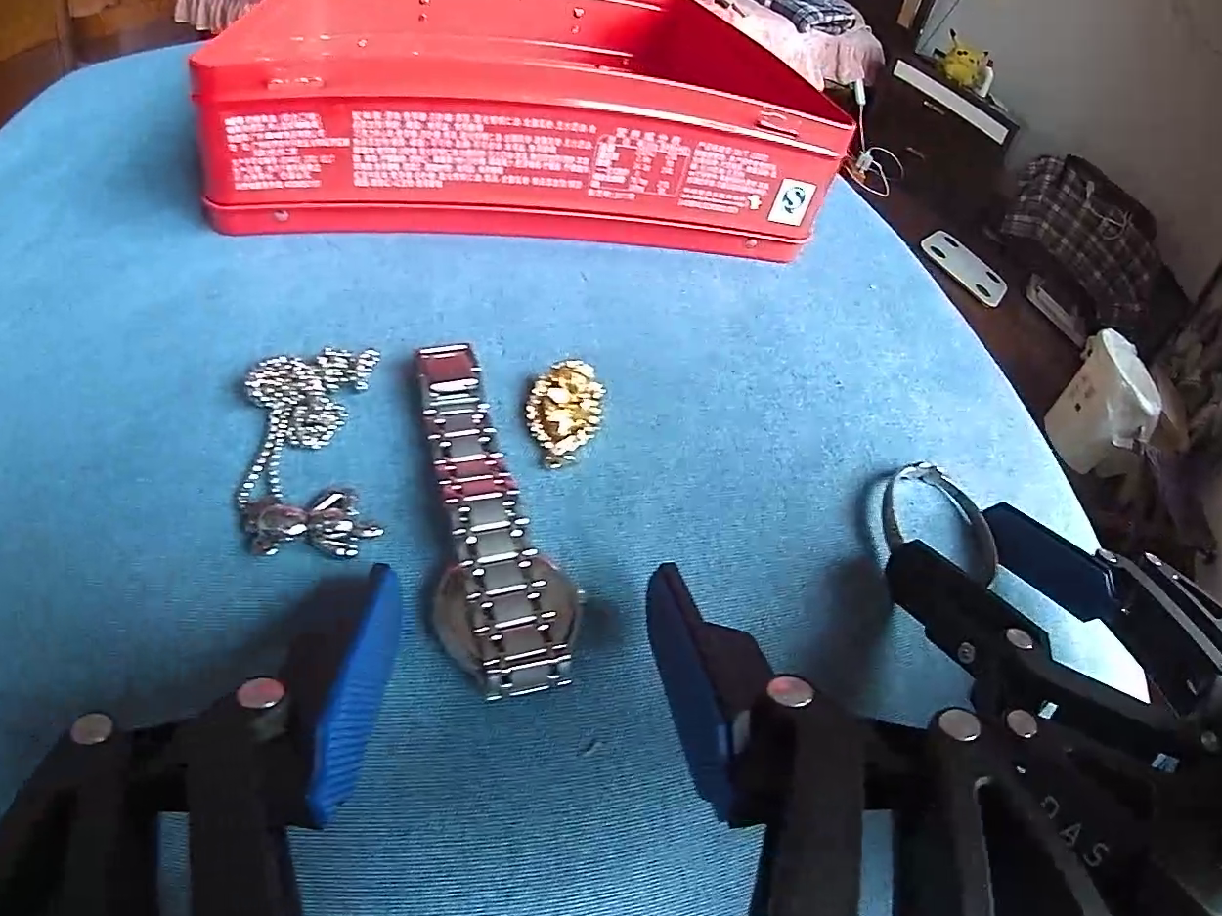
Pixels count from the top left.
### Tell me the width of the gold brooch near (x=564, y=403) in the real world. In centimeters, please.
Close to 2.3 centimeters.

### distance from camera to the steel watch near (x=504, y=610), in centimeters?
Close to 11.4 centimeters.

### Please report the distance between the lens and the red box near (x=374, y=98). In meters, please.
0.163 meters from the camera.

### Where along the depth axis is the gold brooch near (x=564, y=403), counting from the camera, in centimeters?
Looks like 15.5 centimeters.

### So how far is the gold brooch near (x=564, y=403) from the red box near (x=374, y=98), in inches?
Best guess: 4.4 inches.

